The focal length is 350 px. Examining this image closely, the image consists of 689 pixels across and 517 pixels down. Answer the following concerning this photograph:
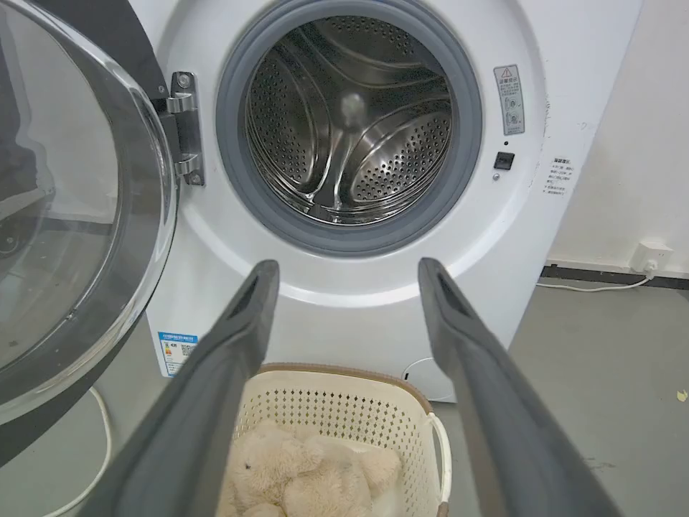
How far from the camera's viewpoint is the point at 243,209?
1.640 feet

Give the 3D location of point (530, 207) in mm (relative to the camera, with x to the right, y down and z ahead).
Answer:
(245, -68, 452)

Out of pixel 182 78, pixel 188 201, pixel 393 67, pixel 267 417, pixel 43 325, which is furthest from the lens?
pixel 393 67

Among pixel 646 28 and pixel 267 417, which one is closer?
pixel 267 417

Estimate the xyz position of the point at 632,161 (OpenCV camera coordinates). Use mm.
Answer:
(804, -272, 921)

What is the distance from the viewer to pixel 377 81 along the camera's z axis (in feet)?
2.342

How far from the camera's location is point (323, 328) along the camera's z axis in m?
0.574

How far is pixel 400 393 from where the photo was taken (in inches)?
21.02

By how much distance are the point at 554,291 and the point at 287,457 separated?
96.2 cm

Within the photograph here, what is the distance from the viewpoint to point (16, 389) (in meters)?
0.253

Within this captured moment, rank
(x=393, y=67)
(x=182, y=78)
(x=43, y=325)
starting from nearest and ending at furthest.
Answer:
(x=43, y=325)
(x=182, y=78)
(x=393, y=67)

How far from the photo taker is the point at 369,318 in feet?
1.832

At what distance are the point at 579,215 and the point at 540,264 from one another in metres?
0.678

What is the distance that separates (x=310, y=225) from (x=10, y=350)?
35.4cm

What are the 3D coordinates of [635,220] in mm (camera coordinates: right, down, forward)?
(883, -114, 1009)

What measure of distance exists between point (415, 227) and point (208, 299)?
1.112 ft

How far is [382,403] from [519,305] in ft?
0.863

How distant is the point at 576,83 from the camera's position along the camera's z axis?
37.7 centimetres

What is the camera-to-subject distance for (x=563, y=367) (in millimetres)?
793

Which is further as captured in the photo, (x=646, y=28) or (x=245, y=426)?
(x=646, y=28)

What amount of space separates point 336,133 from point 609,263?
0.970 meters

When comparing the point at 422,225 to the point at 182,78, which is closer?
the point at 182,78

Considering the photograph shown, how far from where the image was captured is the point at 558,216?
17.91 inches
